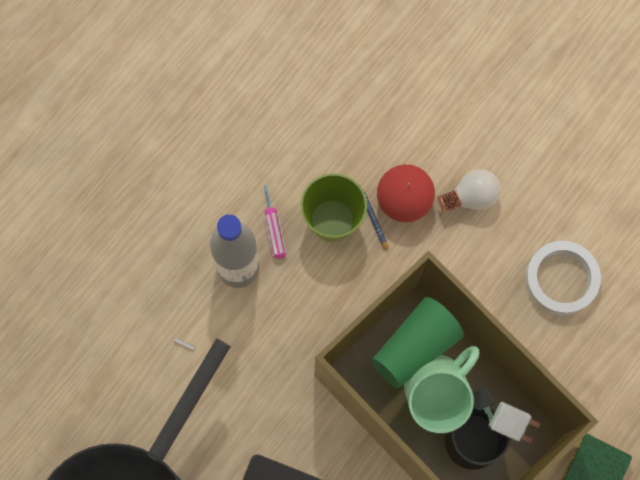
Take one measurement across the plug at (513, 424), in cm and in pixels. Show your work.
Actual size ~ 3.5 cm
Endpoints: (509, 436), (520, 411)
Apparent size = sqrt((520 - 509)**2 + (436 - 411)**2) = 27 px
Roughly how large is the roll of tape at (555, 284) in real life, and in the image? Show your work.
Actual size ~ 10.6 cm
Endpoints: (536, 304), (588, 252)
Apparent size = sqrt((588 - 536)**2 + (304 - 252)**2) = 74 px
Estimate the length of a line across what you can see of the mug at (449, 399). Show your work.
Actual size ~ 9.2 cm
Endpoints: (438, 357), (457, 427)
Apparent size = sqrt((457 - 438)**2 + (427 - 357)**2) = 73 px
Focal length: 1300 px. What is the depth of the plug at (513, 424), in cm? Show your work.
Distance from the camera = focal length * actual size / apparent size = 1300 * 3.5 / 27 = 168.5 cm
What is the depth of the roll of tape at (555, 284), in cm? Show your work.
Distance from the camera = focal length * actual size / apparent size = 1300 * 10.6 / 74 = 186.2 cm
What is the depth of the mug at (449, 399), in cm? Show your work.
Distance from the camera = focal length * actual size / apparent size = 1300 * 9.2 / 73 = 163.8 cm
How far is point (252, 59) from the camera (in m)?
1.905
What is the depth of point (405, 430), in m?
1.775
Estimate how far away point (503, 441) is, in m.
1.722
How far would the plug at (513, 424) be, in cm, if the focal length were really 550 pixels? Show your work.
Distance from the camera = focal length * actual size / apparent size = 550 * 3.5 / 27 = 71.3 cm
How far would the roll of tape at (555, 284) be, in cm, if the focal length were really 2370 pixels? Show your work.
Distance from the camera = focal length * actual size / apparent size = 2370 * 10.6 / 74 = 339.5 cm
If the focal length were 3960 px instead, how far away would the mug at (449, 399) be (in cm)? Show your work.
Distance from the camera = focal length * actual size / apparent size = 3960 * 9.2 / 73 = 499.1 cm
